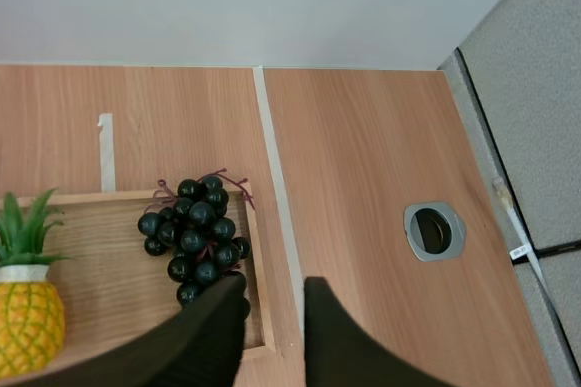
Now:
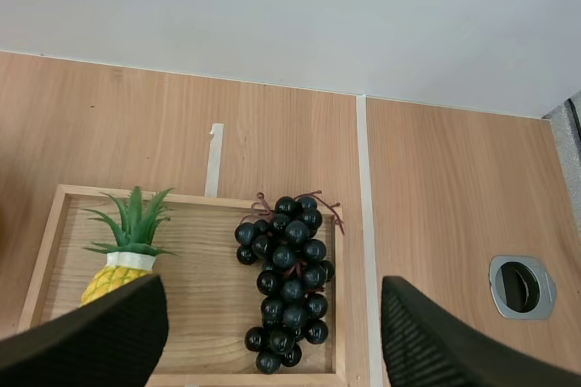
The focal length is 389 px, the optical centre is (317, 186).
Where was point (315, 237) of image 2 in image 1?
[225, 216]
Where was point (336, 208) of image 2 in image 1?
[244, 184]
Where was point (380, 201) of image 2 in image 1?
[290, 170]
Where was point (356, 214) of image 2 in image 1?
[267, 186]
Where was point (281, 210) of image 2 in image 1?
[184, 194]
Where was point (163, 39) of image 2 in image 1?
[18, 26]
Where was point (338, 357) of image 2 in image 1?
[266, 329]
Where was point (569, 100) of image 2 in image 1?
[457, 49]
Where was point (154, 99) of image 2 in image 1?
[24, 95]
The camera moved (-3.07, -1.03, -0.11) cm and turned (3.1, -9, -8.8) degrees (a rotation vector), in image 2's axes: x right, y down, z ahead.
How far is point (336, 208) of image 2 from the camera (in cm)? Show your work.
Same point in image 1: (244, 184)
Lens distortion: small
Without the rotation = (244, 184) rotated by (-3.1, 9, 8.8) degrees = (305, 199)
Disparity in x = 305 - 336 = -31 px
Pixels from centre = 305 - 317 = -12 px
Depth = (focal length * move right - pixels from centre * move ahead) / disparity = (389 * (-3.07) - (-12) * (-0.11)) / (-31) = (-1194.23 - 1.32) / (-31) = -1195.55 / (-31) = 38.6 cm
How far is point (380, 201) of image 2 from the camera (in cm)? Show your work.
Same point in image 1: (290, 170)
Lens distortion: small
Without the rotation = (290, 170) rotated by (-3.1, 9, 8.8) degrees = (352, 192)
Disparity in x = 352 - 380 = -28 px
Pixels from centre = 352 - 317 = 35 px
Depth = (focal length * move right - pixels from centre * move ahead) / disparity = (389 * (-3.07) - 35 * (-0.11)) / (-28) = (-1194.23 - (-3.85)) / (-28) = -1190.38 / (-28) = 42.5 cm
